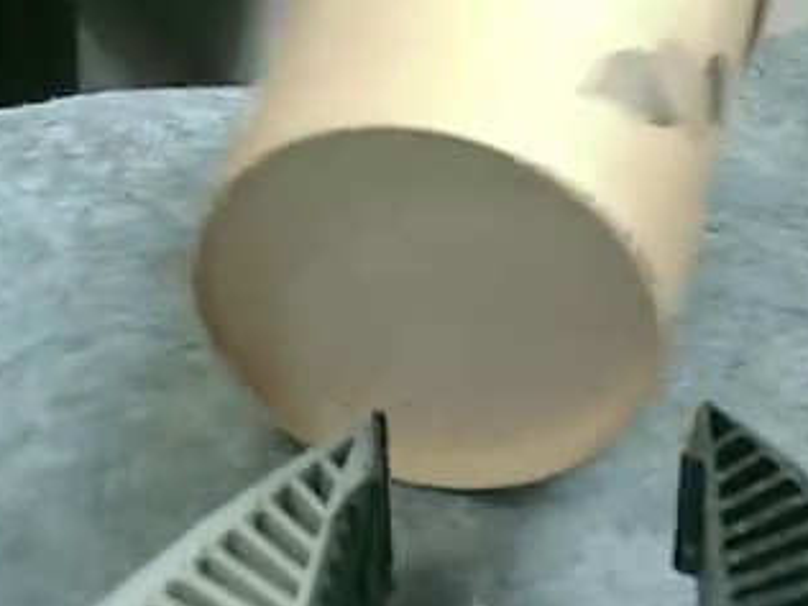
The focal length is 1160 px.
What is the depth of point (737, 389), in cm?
16.1
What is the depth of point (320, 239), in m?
0.115
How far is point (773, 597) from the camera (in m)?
0.093
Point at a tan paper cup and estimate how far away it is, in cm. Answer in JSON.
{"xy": [453, 228], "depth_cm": 11.2}
